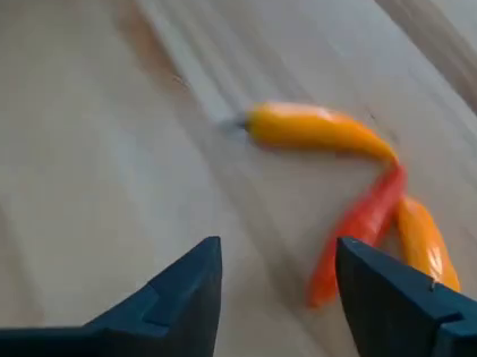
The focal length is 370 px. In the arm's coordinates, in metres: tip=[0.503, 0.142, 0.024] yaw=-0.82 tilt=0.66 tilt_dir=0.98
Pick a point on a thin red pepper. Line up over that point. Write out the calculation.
Thin red pepper: pixel (358, 228)
Spot straight below the gripper: (293, 259)
Gap right in the image ≈ 0.024 m
Gap up in the image ≈ 0.009 m
Image right, in the arm's axes = (cos(yaw), sin(yaw)) = (cos(-0.82), sin(-0.82)) = (0.682, -0.731)
Image up, in the arm's axes = (-sin(yaw), cos(yaw)) = (0.731, 0.682)
Move = gap right * image right + gap up * image up = 0.024 * (0.682, -0.731) + 0.009 * (0.731, 0.682) = (0.023, -0.011) m
Target = tip + move = (0.503, 0.142) + (0.023, -0.011) = (0.526, 0.131) m
Distance to move = sqrt(0.023^2 + (-0.011)^2) = 0.025 m
Lined up to begin with (within 0.02 m)? 0.025 >= 0.02, so no
